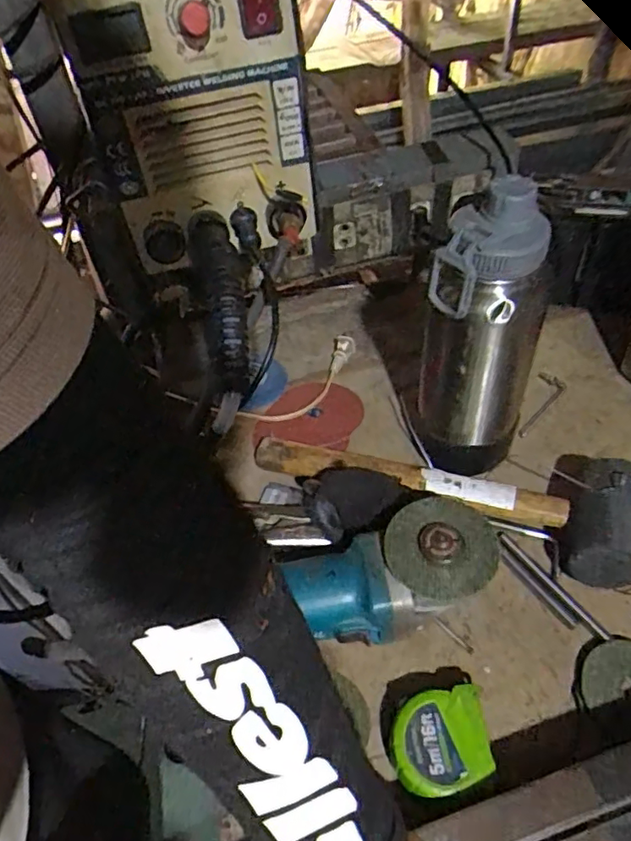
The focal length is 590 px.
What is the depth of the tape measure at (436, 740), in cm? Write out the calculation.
Endpoints: (426, 690), (452, 796)
Actual size ≈ 7.2 cm
Apparent size = sqrt((452 - 426)^2 + (796 - 690)^2) = 109 px
Distance from the camera = focal length * actual size / apparent size = 590 * 7.2 / 109 = 39.0 cm
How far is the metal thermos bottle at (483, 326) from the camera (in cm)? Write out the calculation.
Endpoints: (498, 177), (471, 475)
Actual size ≈ 23.6 cm
Apparent size = sqrt((498 - 471)^2 + (475 - 177)^2) = 299 px
Distance from the camera = focal length * actual size / apparent size = 590 * 23.6 / 299 = 46.6 cm
